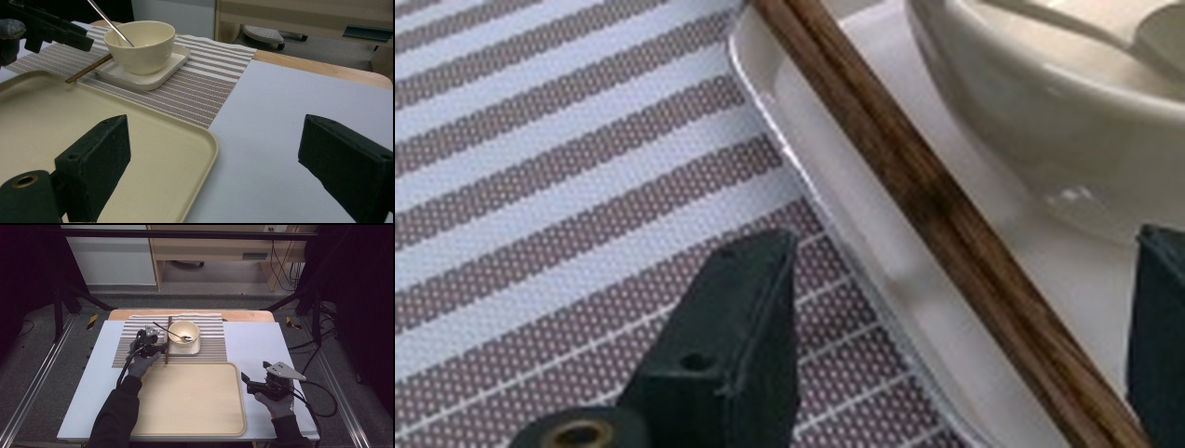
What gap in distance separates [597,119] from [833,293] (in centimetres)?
8.1

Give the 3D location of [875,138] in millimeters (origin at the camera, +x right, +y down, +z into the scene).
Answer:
(18, -17, 165)

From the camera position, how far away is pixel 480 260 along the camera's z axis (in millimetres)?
195

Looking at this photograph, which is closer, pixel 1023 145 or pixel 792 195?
pixel 1023 145

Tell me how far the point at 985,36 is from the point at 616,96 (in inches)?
4.84

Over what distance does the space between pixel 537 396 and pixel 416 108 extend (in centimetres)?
9.7

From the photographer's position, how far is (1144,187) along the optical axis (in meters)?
0.126

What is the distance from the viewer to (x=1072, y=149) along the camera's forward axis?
0.127m

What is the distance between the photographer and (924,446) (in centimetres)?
15.2

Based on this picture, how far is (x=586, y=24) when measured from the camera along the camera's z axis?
0.778 feet

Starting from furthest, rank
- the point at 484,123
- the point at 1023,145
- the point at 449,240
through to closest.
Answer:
1. the point at 484,123
2. the point at 449,240
3. the point at 1023,145

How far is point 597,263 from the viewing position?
18.9cm

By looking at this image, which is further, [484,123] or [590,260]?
[484,123]

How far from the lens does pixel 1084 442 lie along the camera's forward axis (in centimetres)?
12.2

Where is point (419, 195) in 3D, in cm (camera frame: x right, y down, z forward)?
(-8.8, -0.7, 21.0)

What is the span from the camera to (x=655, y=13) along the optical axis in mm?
236

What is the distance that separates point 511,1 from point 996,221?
0.519 feet

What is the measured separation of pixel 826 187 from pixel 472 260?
0.082m

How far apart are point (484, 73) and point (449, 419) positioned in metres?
0.100

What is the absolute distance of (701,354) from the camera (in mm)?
75

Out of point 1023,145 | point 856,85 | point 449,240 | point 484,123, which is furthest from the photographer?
point 484,123

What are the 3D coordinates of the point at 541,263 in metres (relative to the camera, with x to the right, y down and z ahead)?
(-0.055, 0.009, 0.192)

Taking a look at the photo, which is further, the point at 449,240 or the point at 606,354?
the point at 449,240
